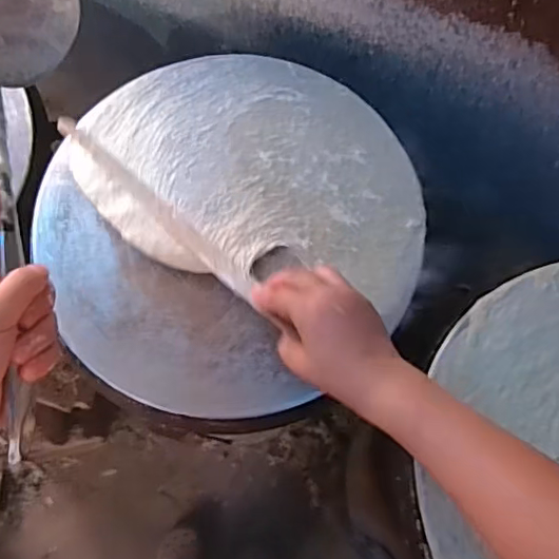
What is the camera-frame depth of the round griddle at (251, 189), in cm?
57.4
